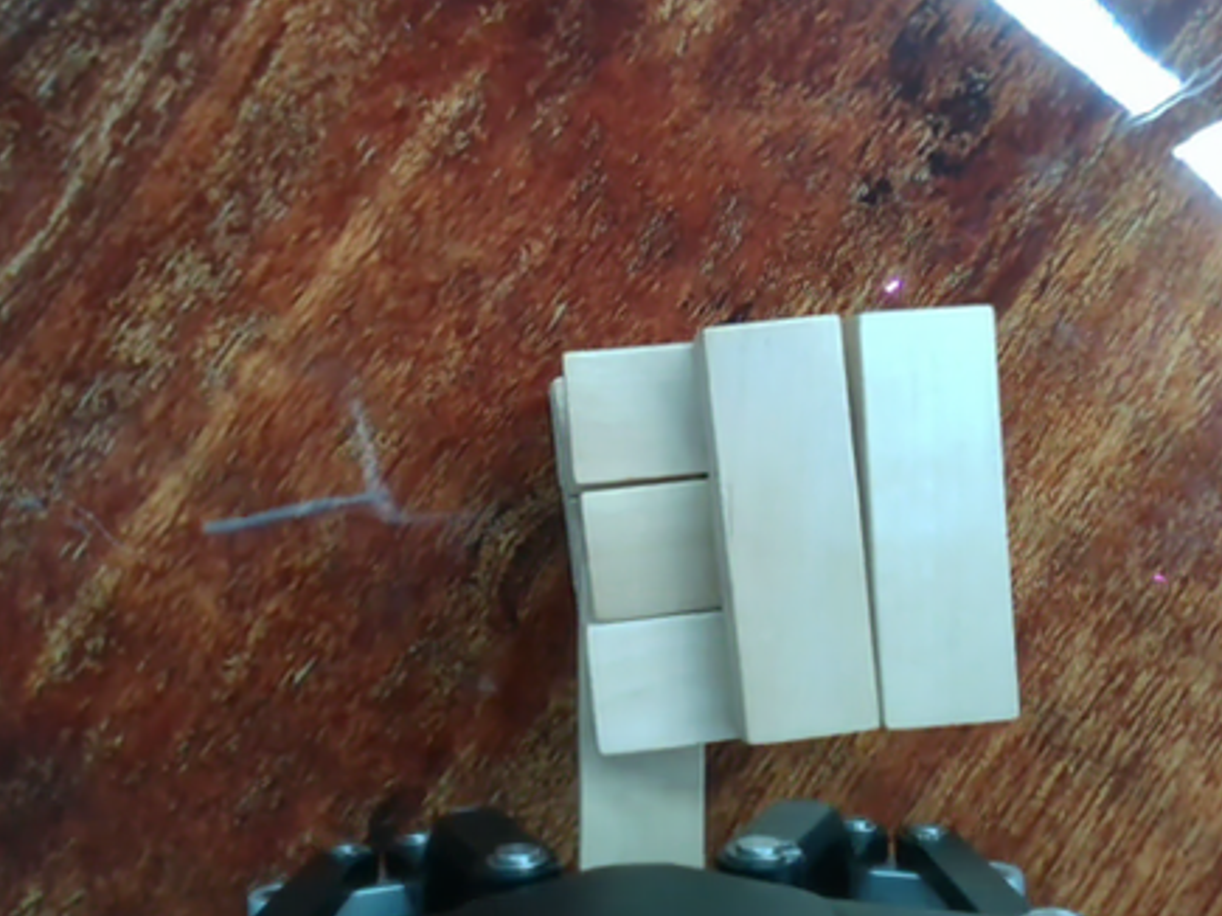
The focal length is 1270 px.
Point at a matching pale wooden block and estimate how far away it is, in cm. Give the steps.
Location: (922, 352)
Edge pixels: (919, 309), (951, 724)
Apparent size = √((951 − 919)² + (724 − 309)²) = 416 px
Actual size ≈ 7.5 cm
Depth = focal length × actual size ÷ apparent size = 1270 × 7.5 ÷ 416 = 22.9 cm
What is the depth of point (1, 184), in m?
0.312
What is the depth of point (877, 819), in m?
0.335
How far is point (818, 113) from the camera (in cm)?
33.4
